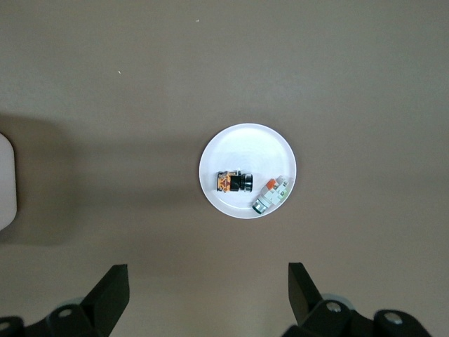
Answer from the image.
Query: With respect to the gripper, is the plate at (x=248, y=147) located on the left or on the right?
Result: right
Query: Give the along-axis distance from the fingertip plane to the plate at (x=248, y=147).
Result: around 366 mm
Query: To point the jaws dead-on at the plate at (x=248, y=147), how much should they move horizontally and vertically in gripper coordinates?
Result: 58 mm right, then 60 mm up
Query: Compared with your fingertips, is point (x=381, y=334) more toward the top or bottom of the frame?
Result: bottom
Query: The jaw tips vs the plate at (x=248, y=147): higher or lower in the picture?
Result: lower
